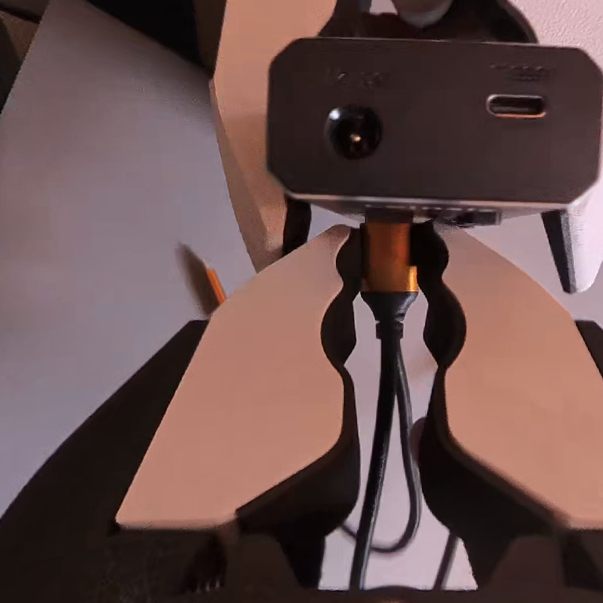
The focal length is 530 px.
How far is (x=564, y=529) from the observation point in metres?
0.060

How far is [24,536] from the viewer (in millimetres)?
71

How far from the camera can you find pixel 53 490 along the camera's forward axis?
7.5 centimetres

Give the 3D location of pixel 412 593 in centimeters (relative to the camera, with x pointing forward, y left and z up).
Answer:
(5.4, -1.2, -2.9)

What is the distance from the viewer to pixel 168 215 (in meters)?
0.279

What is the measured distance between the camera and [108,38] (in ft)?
0.988

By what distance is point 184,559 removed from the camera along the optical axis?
6.5cm

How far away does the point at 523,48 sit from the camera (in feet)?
0.230

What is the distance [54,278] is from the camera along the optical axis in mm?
267

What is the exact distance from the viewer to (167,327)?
0.266 m
